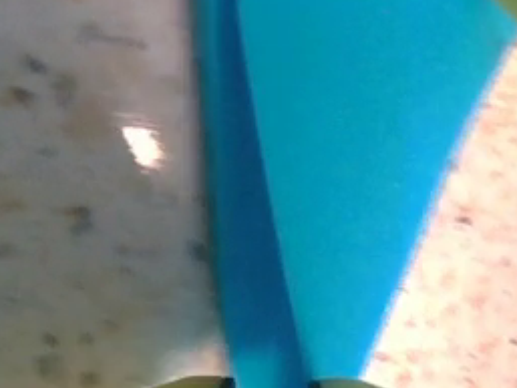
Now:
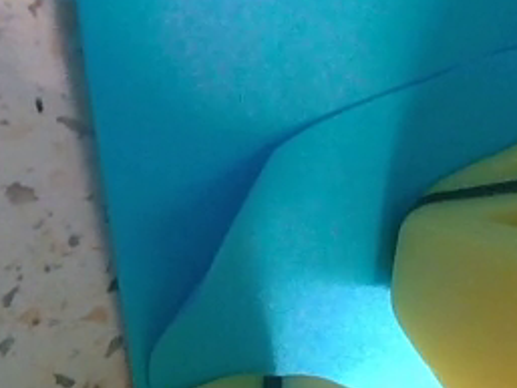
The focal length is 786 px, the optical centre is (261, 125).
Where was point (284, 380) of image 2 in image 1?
on the gripper
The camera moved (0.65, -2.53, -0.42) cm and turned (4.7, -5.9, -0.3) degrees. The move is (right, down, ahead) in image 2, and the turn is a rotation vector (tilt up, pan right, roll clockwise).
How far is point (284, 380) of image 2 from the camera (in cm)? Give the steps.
In image 1: it moves with the camera, so can't triangulate
Estimated depth: about 8.6 cm
